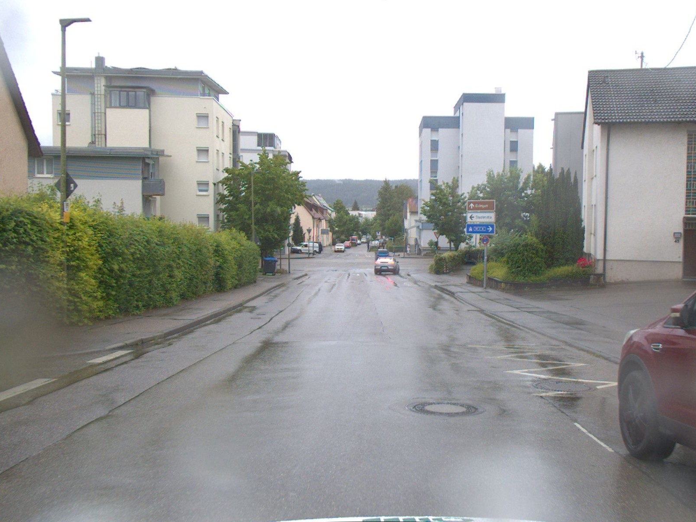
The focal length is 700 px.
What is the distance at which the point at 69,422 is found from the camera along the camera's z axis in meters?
6.93

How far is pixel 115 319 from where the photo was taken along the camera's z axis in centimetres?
1760

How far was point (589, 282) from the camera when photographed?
1184 inches

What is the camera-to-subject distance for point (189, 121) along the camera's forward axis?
59863mm

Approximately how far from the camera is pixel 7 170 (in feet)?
69.7

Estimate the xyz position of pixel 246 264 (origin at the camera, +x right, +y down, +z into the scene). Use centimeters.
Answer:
(-498, 18, 3475)

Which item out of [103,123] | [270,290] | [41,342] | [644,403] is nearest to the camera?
[644,403]

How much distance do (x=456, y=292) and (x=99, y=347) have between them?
21237 millimetres

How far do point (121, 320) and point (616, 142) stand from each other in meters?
22.9

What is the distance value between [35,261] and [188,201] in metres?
47.4

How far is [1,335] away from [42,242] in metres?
1.93

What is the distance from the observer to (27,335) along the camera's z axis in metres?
13.7

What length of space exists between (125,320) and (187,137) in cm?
4474

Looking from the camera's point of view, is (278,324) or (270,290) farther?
(270,290)

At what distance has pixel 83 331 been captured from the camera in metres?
15.0

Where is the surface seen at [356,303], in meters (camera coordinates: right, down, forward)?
(0.29, 1.45, 25.00)

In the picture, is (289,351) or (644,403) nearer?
(644,403)

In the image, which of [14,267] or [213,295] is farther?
[213,295]

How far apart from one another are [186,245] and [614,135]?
1922 centimetres

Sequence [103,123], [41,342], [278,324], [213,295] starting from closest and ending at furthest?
[41,342], [278,324], [213,295], [103,123]

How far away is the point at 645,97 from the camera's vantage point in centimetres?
3185

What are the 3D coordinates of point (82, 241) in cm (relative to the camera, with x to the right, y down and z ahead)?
(-575, -41, 1554)

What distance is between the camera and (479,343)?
1367 centimetres
